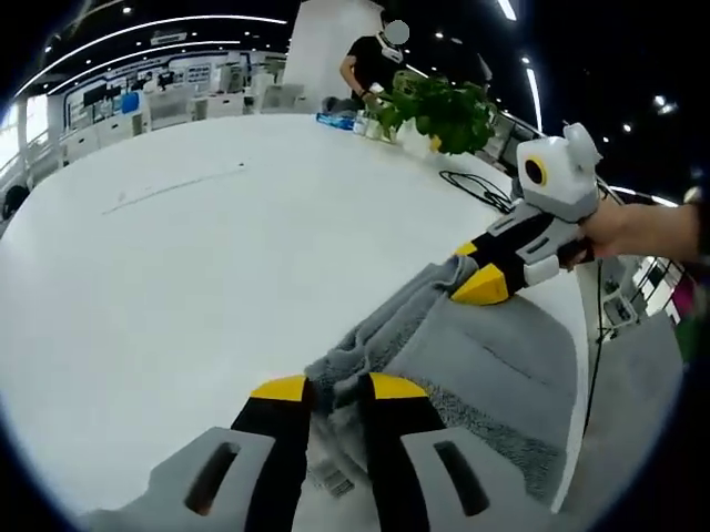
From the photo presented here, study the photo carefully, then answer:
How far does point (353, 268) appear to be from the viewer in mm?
206

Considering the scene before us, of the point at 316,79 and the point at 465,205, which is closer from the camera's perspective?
the point at 465,205

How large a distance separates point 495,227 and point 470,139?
44.9cm

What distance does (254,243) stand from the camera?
20.1 cm

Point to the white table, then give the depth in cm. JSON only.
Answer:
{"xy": [166, 255], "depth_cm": 16.3}

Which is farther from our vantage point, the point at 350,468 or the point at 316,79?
the point at 316,79

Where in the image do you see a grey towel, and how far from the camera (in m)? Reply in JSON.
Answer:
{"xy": [488, 355], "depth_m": 0.132}

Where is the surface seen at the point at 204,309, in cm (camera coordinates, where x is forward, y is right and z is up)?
(14.0, -9.9, -2.8)

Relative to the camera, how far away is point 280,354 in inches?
5.27

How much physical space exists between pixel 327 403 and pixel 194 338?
0.093 metres

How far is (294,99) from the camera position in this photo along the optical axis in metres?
2.211

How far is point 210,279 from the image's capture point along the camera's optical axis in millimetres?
160

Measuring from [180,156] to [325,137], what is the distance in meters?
0.376

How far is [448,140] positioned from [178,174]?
23.83 inches

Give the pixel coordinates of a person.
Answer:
(372, 67)

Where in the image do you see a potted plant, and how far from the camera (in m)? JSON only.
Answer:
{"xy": [438, 111], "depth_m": 0.481}

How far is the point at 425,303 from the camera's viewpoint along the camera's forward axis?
16.9 cm

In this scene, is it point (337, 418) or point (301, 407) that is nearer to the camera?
point (301, 407)

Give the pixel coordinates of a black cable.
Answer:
(476, 188)

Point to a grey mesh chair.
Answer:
(620, 309)

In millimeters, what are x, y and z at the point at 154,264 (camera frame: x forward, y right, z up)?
(153, -166, 4)

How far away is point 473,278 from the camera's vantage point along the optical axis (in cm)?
17.7

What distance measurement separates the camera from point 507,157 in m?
4.679
